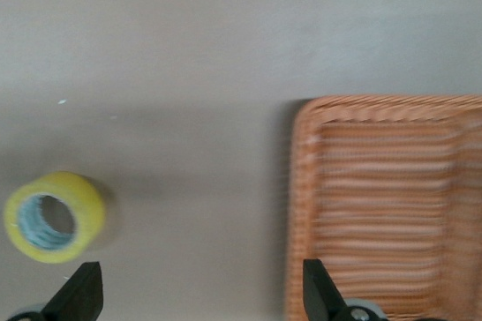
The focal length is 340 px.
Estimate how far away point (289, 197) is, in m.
0.45
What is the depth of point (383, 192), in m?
0.44
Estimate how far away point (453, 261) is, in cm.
43.9
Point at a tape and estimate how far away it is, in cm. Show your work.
Position in the image: (48, 242)
Edges: (11, 240), (100, 196)
Span in pixels = sqrt((100 - 11)^2 + (240 - 196)^2) = 99 px
Actual span ≈ 12.1 cm
Distance = focal length * actual span / span in pixels = 340 * 12.1 / 99 = 41.6 cm
